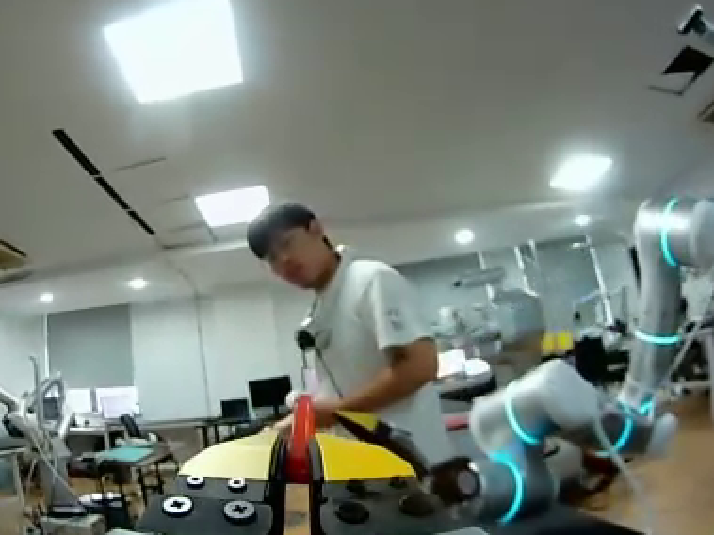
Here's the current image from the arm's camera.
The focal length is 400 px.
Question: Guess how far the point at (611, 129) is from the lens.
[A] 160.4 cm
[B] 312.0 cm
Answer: [B]

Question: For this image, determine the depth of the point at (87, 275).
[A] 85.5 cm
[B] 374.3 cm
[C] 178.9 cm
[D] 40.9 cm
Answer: [B]

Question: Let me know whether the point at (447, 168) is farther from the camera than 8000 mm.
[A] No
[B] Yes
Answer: [A]

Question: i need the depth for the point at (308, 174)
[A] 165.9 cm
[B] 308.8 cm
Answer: [B]

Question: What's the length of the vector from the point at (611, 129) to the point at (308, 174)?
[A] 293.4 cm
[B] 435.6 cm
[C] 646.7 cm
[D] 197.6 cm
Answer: [A]

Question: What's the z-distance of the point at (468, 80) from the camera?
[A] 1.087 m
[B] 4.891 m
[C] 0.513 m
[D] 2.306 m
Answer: [D]

